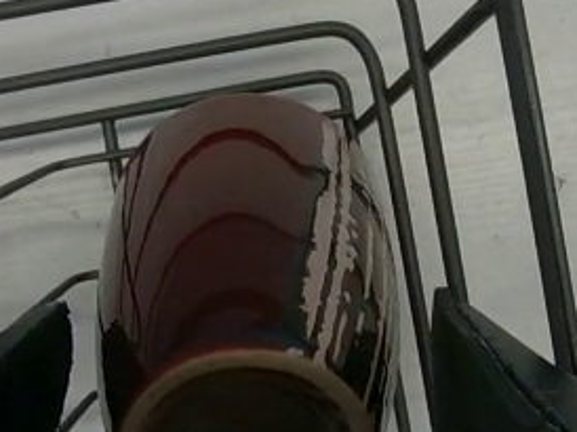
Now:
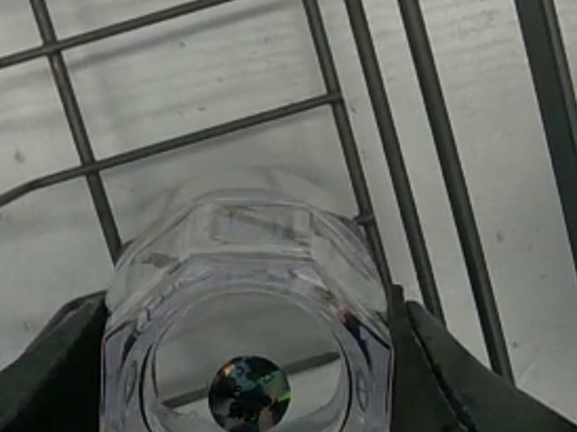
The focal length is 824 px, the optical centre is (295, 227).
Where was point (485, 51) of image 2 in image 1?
out of view
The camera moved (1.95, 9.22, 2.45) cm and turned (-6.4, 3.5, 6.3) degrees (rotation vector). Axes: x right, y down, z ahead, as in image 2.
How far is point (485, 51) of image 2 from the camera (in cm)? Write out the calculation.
Match in image 1: out of view, so can't triangulate
Depth by eye ≈ 22.1 cm
